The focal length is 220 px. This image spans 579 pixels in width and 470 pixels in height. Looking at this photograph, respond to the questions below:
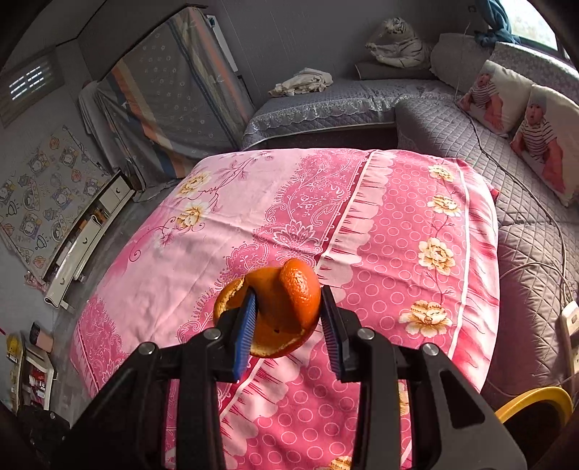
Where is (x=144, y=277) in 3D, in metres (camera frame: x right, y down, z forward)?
(-0.289, 0.084, 0.370)

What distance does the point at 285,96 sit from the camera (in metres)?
1.530

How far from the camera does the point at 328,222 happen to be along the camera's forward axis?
0.312 m

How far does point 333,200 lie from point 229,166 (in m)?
0.326

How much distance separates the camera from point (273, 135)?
1.322 metres

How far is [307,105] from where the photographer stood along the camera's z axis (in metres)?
1.203

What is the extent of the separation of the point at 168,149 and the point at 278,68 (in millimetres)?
1397

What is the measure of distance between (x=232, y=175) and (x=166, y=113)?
191.6 centimetres

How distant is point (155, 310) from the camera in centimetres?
30.4

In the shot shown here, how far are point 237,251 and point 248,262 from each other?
32mm

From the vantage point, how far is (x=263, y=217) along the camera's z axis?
0.369 metres

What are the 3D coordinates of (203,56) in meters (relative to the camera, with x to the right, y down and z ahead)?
(-0.700, -1.470, 1.283)

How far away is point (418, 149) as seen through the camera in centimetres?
75.7

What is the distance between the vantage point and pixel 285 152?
0.491m

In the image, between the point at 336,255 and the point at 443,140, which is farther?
the point at 443,140

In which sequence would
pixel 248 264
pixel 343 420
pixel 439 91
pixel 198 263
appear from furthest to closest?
pixel 439 91
pixel 198 263
pixel 248 264
pixel 343 420

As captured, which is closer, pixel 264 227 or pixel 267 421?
pixel 267 421
